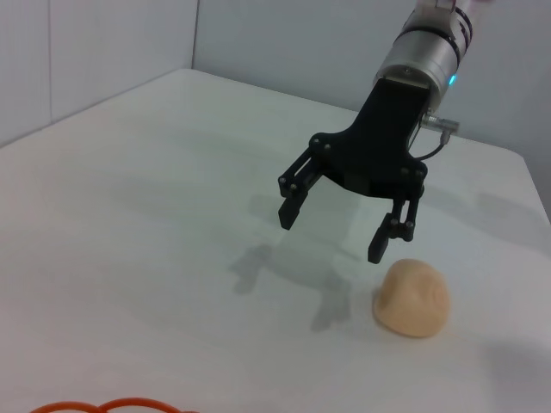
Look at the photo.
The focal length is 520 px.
From where this photo was taken, how far away is the pastry at (413, 298), in m? Number only. -> 0.393
does the camera sit more than 0.7 metres from the surface at (374, 315) -> no
distance from camera to the surface at (429, 300), in m? Number only. -> 0.393
Of the two, the surface at (420, 354) and the surface at (501, 24), which one is farther back? -> surface at (501, 24)
